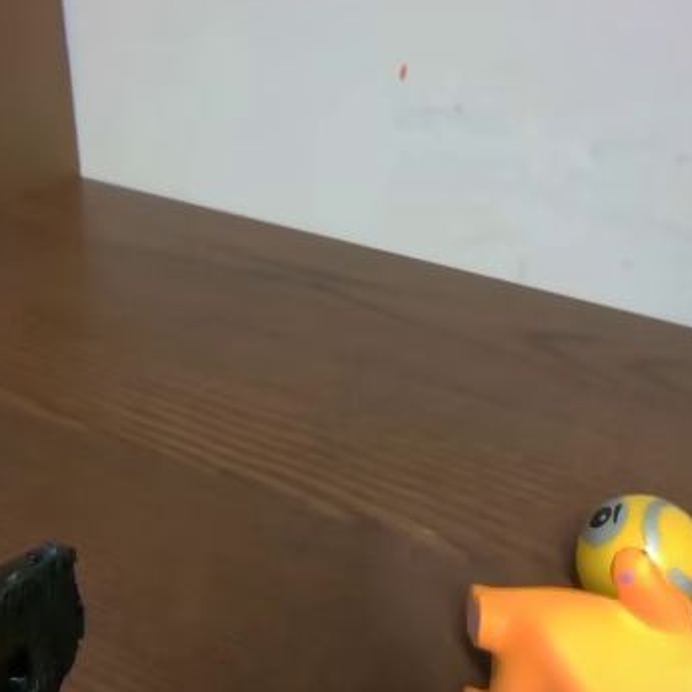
Input: Is the gripper going to be short of the orange toy at (598, 642) even after moving 2 inches in the direction it points? Reply YES or NO.
Output: YES.
Input: which way in the cam pic up or down so the jaws face the orange toy at (598, 642)
Output: down
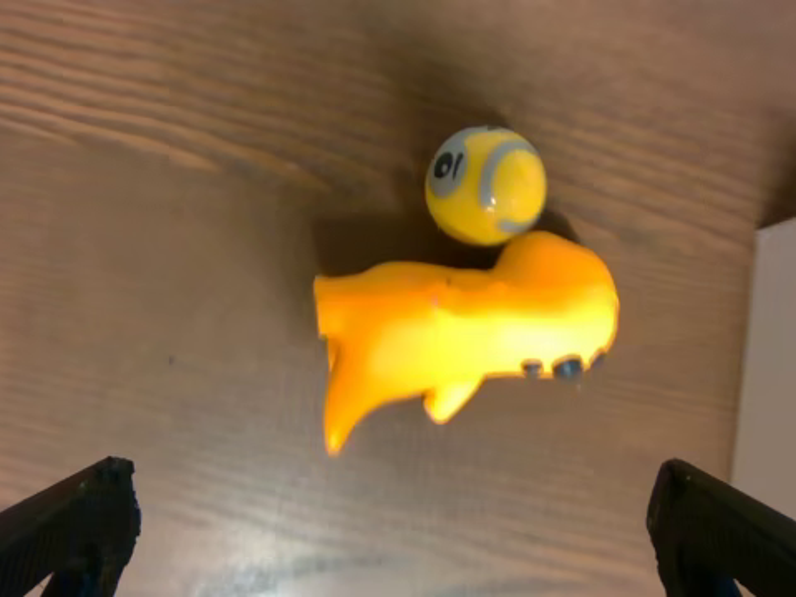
Input: Is the gripper going to be short of the yellow toy at (465, 332) even after moving 2.2 inches in the direction it points? Reply YES or NO.
Output: YES.
Input: which way in the cam pic up or down so the jaws face the yellow ball at (486, 183)
Output: up
